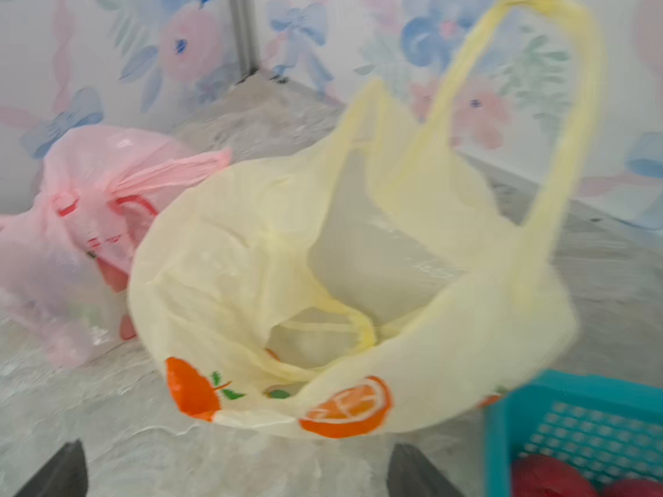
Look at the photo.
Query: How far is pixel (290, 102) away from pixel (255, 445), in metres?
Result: Just about 0.563 m.
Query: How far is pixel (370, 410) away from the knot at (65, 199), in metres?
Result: Just about 0.348 m.
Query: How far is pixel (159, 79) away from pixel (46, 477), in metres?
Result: Just about 0.737 m.
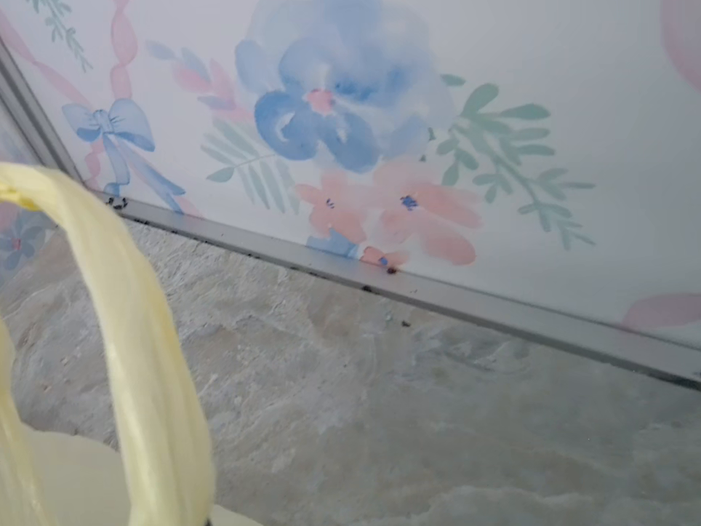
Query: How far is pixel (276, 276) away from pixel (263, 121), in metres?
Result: Just about 0.131 m.
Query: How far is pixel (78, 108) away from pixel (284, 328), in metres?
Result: Just about 0.339 m.
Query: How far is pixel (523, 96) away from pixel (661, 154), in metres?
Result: Just about 0.072 m.
